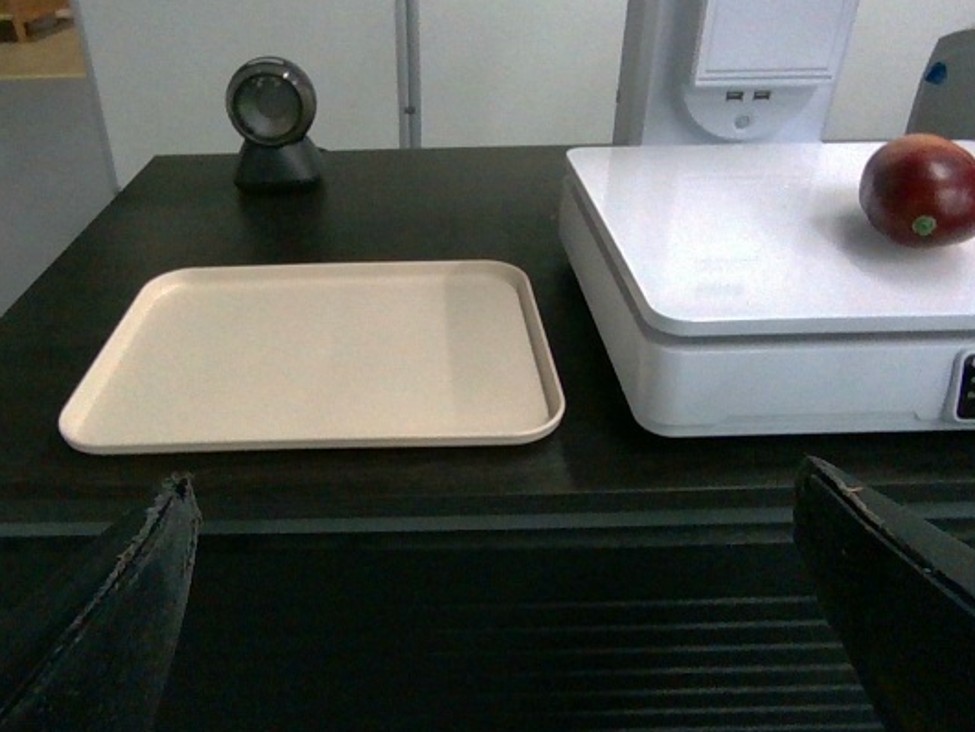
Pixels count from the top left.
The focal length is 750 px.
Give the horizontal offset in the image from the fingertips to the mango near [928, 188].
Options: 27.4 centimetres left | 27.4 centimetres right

27.4 centimetres right

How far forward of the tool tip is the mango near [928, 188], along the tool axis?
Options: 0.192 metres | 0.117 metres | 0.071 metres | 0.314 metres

0.314 metres

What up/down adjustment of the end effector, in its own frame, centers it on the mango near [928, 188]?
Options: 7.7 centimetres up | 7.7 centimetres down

7.7 centimetres down

